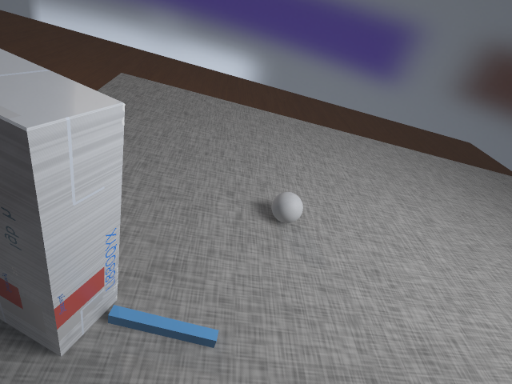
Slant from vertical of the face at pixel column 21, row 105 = 90°
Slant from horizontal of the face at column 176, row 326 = 0°
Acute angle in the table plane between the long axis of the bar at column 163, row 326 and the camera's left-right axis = 5°
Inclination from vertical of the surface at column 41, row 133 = 0°
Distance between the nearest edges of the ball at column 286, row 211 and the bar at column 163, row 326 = 0.165 meters
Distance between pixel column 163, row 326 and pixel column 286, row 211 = 0.190 meters
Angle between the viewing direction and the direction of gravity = 58°
